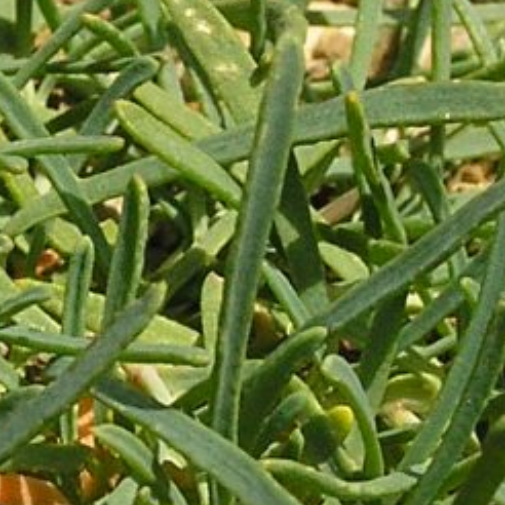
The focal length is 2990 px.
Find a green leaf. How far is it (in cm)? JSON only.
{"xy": [255, 230], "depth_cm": 25.3}
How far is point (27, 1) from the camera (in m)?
0.317
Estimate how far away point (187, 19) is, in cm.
29.7
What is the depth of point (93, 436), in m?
0.278
